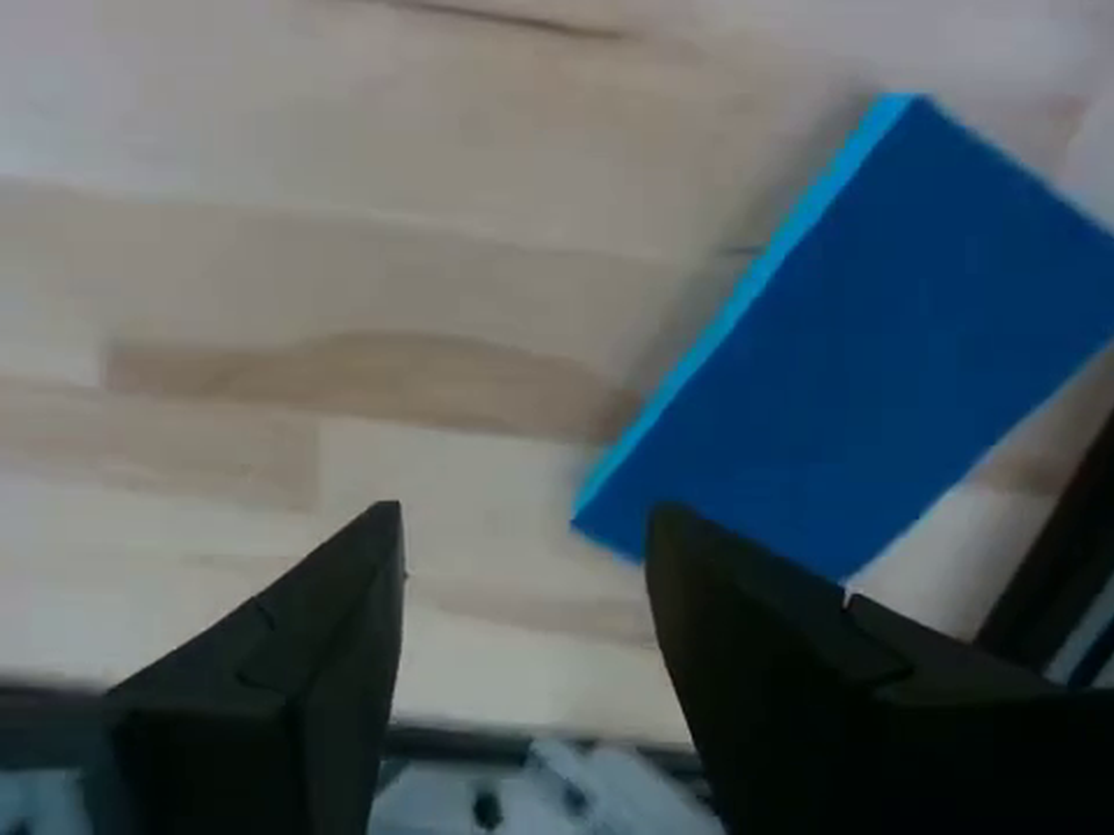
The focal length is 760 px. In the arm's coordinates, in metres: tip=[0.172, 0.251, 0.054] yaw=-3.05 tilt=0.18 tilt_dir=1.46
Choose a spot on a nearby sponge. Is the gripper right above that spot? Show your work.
Nearby sponge: pixel (903, 325)
Where the gripper would land: (529, 350)
Gap right in the picture ≈ 0.072 m
Gap up in the picture ≈ 0.011 m
Picture right, in the arm's axes = (cos(yaw), sin(yaw)) = (cos(-3.05), sin(-3.05)) = (-0.996, -0.091)
Picture up, in the arm's axes = (-sin(yaw), cos(yaw)) = (0.091, -0.996)
Move = gap right * picture right + gap up * picture up = 0.072 * (-0.996, -0.091) + 0.011 * (0.091, -0.996) = (-0.071, -0.018) m
Target = tip + move = (0.172, 0.251) + (-0.071, -0.018) = (0.101, 0.233) m
Length of the move = sqrt((-0.071)^2 + (-0.018)^2) = 0.073 m
Lined up (within 0.02 m)? 0.073 >= 0.02, so no
